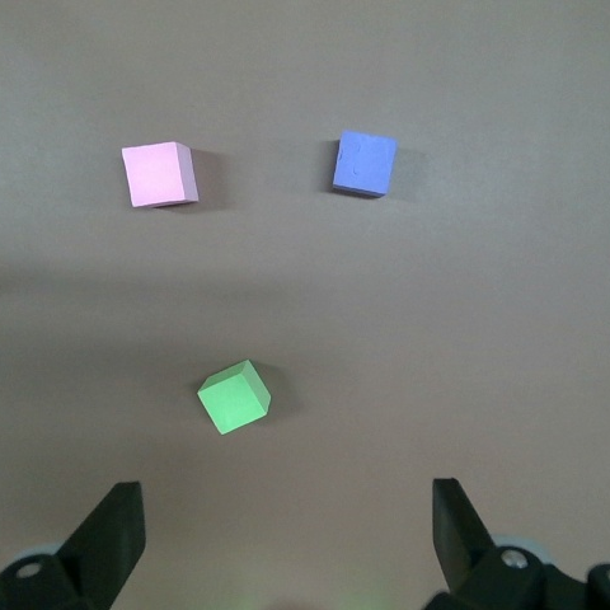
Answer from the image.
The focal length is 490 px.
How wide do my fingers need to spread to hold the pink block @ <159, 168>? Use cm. 7 cm
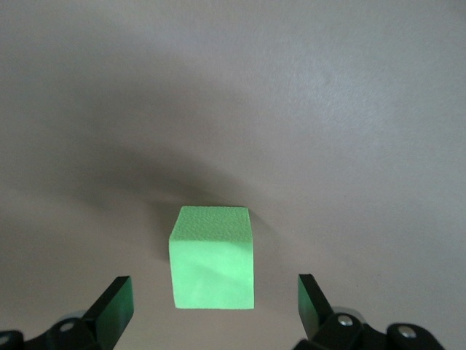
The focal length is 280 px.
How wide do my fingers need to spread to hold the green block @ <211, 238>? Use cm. 5 cm
